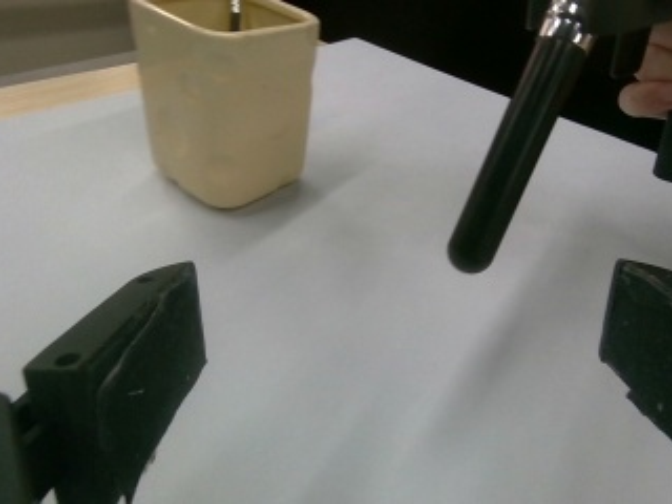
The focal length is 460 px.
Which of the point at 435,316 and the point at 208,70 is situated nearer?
the point at 208,70

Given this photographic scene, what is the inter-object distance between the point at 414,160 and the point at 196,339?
0.318 metres

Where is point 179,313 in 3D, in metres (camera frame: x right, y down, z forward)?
(-0.028, 0.011, 0.084)

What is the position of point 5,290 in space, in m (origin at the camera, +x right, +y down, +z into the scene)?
(-0.157, 0.019, 0.223)

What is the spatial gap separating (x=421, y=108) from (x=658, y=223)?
0.241 m

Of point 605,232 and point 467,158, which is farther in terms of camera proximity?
point 467,158

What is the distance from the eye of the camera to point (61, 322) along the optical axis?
0.702 feet

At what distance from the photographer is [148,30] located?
23.6 centimetres

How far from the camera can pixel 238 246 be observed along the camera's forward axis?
269 millimetres

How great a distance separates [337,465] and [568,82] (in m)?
0.161

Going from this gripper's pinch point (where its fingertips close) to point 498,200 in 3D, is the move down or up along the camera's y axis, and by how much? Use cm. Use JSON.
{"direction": "up", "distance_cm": 2.5}

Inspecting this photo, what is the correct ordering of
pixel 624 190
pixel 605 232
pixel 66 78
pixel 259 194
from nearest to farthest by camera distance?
pixel 259 194 < pixel 605 232 < pixel 624 190 < pixel 66 78

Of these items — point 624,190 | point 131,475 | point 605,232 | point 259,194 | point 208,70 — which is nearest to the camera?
point 131,475

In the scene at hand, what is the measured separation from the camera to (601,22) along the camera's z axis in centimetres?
13.2

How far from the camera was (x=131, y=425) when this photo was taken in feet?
0.224

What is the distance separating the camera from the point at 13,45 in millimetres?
1287

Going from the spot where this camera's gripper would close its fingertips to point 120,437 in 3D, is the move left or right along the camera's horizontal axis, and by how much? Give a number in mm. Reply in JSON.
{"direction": "left", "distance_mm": 45}

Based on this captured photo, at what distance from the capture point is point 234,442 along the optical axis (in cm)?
18.2

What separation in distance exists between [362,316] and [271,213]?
0.322 feet

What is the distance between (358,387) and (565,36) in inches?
6.26

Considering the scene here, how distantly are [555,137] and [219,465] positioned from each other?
0.441 m

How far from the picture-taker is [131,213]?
0.278 meters

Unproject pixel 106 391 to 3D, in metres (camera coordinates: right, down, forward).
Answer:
(-0.031, 0.019, 0.062)

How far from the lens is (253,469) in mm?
175

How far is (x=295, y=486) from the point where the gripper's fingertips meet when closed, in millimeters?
105

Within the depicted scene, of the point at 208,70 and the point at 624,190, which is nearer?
the point at 208,70

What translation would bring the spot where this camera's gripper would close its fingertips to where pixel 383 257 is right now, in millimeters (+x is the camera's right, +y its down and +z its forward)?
(15, -4, 168)
